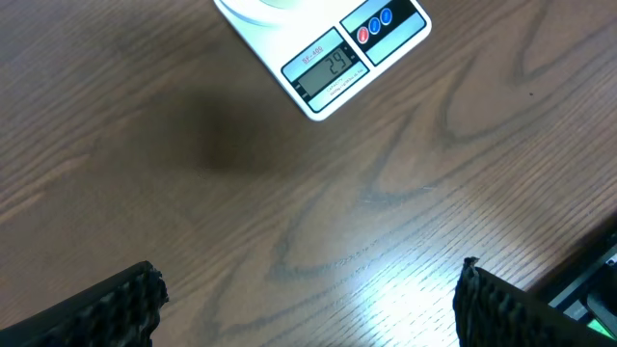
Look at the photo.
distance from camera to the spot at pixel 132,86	32 centimeters.
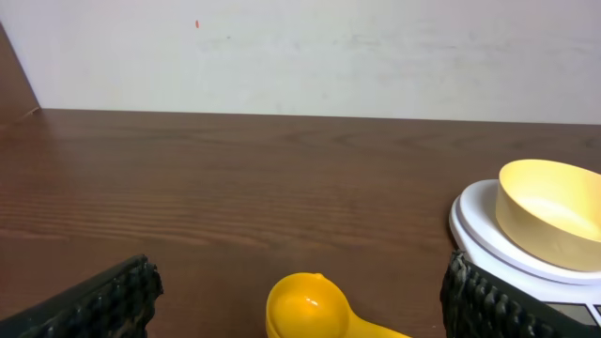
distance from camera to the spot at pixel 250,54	55 centimeters.
